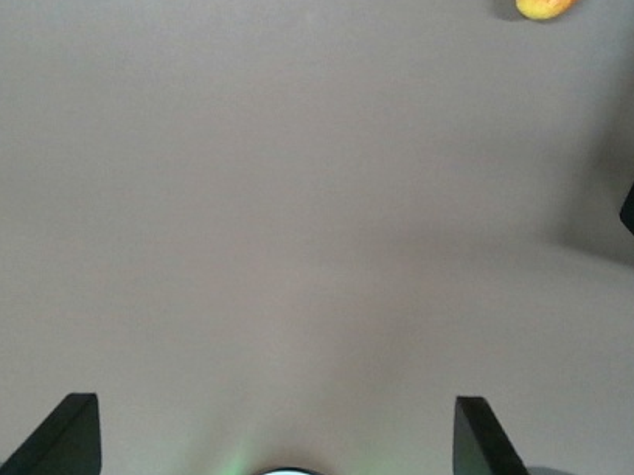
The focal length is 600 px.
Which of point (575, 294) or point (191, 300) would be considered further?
point (191, 300)

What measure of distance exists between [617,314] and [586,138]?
194mm

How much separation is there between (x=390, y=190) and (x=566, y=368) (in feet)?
0.915

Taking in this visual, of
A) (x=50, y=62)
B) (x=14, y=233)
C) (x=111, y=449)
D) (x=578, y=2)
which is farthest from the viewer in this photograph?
(x=111, y=449)

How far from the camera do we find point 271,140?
613 millimetres

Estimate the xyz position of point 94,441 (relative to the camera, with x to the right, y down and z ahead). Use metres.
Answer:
(-0.055, 0.050, 0.151)

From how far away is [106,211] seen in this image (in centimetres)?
65.8

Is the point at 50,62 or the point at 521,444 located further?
the point at 521,444

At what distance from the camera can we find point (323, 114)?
0.600m

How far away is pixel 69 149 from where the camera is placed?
2.094 feet

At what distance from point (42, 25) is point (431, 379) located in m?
0.561

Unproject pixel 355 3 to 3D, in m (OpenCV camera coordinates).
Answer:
(0.036, -0.223, 0.562)

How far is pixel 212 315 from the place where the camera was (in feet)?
2.251

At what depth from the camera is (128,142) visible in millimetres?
629

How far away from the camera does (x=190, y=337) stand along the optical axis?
2.289 ft

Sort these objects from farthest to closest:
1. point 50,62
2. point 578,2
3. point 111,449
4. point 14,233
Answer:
point 111,449 → point 14,233 → point 50,62 → point 578,2

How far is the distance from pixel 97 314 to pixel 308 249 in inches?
10.32

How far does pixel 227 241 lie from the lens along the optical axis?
65.5 cm

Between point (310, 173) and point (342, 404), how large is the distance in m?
0.276

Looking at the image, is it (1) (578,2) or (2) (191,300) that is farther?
(2) (191,300)

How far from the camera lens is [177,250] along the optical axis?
66.4 cm

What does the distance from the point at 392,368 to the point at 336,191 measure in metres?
0.214

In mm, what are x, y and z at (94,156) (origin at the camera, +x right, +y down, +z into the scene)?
(-239, -88, 638)
